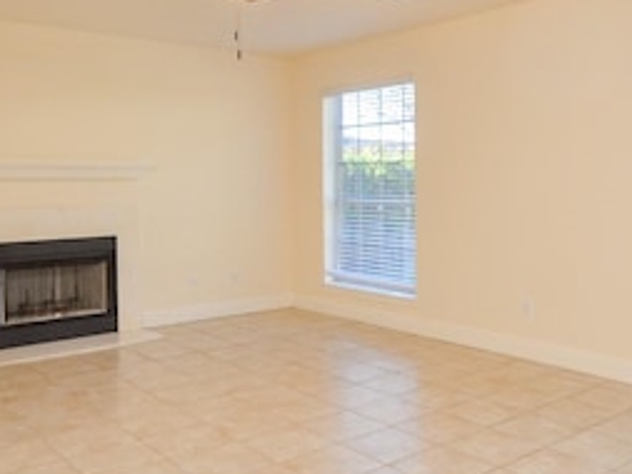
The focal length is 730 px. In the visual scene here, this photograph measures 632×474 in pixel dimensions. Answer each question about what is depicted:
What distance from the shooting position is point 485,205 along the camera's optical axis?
5.58 m

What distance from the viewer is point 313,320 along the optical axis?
273 inches

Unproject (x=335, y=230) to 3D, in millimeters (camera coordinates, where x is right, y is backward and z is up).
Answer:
(222, -7264, 85)

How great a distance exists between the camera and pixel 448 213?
5912 mm

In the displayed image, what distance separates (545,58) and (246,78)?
127 inches

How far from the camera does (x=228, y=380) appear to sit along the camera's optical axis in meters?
5.01

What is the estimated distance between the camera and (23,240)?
19.9ft

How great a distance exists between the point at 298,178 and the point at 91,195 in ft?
6.80

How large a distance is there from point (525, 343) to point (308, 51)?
3527mm

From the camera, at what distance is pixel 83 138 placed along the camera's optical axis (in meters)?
6.31

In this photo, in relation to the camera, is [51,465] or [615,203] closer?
[51,465]

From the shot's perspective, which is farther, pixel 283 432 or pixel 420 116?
pixel 420 116

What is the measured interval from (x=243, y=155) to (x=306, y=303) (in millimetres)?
1613

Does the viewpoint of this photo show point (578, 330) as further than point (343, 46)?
No

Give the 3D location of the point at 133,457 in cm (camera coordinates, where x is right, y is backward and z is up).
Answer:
(-85, -373, -104)

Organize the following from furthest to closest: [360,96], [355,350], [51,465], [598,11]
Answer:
[360,96] > [355,350] > [598,11] > [51,465]

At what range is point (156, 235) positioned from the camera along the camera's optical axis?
6.78 meters

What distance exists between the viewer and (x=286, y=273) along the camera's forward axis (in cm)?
769

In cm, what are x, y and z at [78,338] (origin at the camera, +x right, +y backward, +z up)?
(-191, -630, -79)

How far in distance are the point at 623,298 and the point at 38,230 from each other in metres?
4.47

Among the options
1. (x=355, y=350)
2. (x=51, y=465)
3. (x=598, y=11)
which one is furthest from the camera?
(x=355, y=350)

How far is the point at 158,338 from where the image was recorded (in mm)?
6357

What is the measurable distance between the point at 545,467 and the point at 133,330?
4.12 metres
